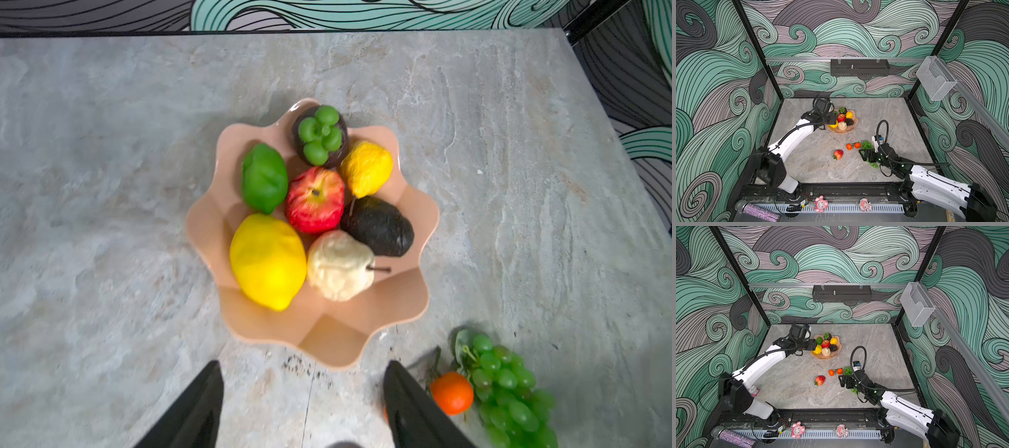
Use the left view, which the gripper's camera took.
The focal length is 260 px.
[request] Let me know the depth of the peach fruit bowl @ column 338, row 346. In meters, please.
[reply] ~0.239 meters.
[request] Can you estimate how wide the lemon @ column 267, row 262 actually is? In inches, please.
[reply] ~2.9 inches.
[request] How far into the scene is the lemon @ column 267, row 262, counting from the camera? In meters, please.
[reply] ~0.223 meters.
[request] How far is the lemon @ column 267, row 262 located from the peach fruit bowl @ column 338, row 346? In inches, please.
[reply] ~3.9 inches.
